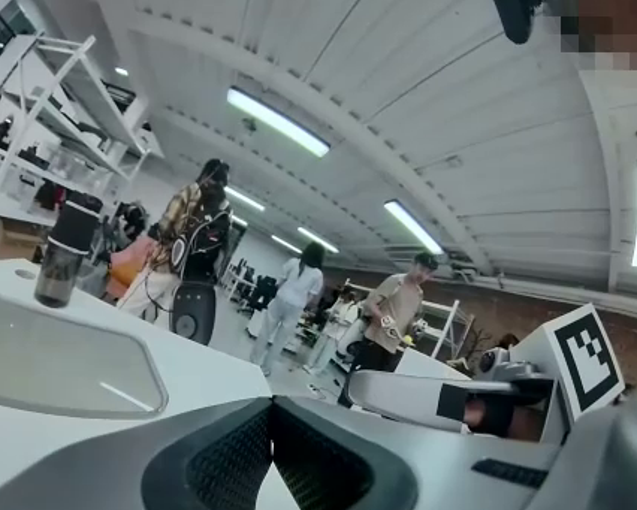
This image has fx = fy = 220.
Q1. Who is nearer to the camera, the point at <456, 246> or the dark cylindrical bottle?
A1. the dark cylindrical bottle

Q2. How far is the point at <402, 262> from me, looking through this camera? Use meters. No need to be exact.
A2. about 4.8m

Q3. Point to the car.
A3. not in view

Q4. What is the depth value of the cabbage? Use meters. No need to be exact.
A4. can't see any cabbage

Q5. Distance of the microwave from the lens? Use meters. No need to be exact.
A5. no microwave visible

